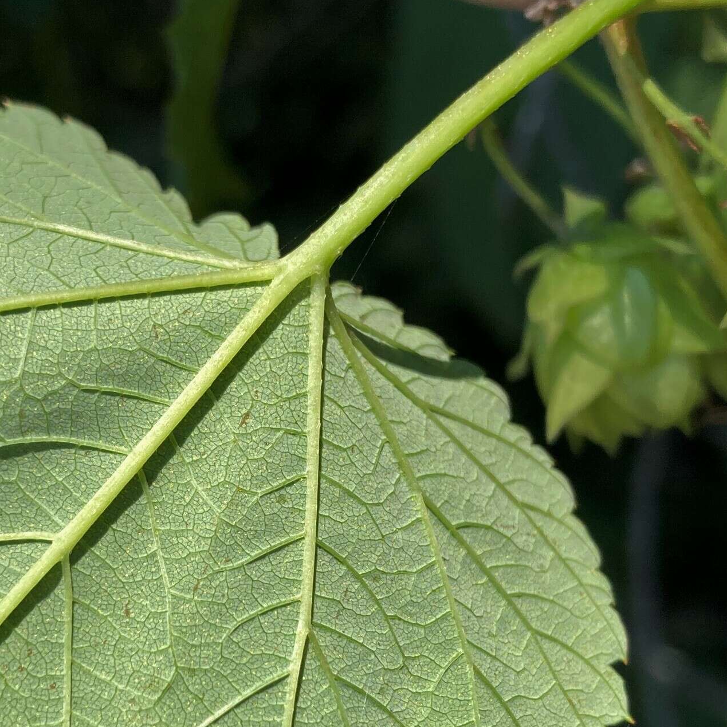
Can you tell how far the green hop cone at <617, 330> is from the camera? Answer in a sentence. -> The distance from the camera to the green hop cone at <617, 330> is 17.9 centimeters.
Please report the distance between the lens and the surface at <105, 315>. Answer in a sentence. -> Looking through the camera, the surface at <105, 315> is about 16.0 centimeters away.
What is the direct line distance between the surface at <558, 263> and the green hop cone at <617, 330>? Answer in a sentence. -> The distance from the surface at <558, 263> to the green hop cone at <617, 330> is 1.1 centimeters.
